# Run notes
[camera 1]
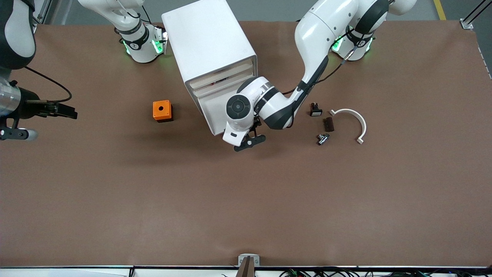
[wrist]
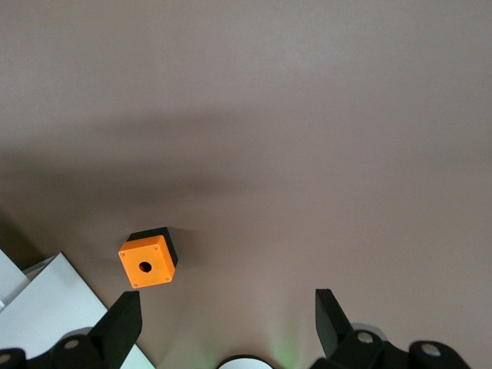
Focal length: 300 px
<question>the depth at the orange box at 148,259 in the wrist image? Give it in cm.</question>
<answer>51</answer>
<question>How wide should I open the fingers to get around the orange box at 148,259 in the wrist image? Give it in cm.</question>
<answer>9</answer>
